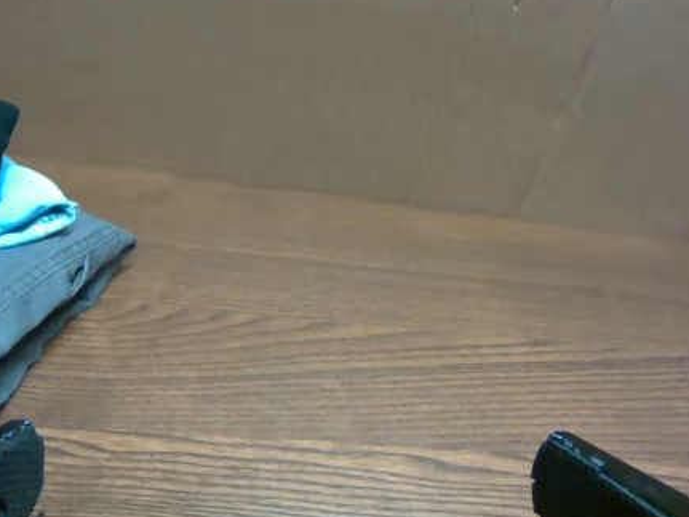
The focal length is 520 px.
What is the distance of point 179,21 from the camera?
0.501 metres

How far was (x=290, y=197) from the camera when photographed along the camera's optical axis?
1.966ft

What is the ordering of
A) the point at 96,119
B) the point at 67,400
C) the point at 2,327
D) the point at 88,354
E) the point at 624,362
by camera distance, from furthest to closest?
1. the point at 96,119
2. the point at 624,362
3. the point at 88,354
4. the point at 67,400
5. the point at 2,327

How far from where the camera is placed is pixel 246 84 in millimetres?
546

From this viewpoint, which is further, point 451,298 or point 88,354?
point 451,298

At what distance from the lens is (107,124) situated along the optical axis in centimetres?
54.6

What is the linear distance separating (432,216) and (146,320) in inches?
15.05

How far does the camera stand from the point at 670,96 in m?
0.629

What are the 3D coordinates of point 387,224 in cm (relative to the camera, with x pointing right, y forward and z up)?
(4.7, 59.0, 3.7)

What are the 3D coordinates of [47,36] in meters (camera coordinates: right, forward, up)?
(-0.295, 0.489, 0.221)

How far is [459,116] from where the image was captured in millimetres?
603

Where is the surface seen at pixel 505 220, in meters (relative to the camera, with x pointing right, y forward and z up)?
(0.201, 0.678, 0.048)

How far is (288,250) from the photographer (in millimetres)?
496

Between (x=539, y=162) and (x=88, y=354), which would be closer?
(x=88, y=354)

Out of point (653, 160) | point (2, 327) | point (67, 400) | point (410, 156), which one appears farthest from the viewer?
point (653, 160)

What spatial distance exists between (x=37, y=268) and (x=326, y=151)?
370mm

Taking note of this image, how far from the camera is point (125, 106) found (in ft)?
1.765

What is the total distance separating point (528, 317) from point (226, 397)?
0.292m

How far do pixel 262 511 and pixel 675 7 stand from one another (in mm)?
629

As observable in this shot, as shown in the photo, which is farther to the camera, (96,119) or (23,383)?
(96,119)

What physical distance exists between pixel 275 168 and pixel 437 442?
37.7cm

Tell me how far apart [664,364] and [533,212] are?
270mm

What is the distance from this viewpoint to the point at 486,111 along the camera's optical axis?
60.4cm
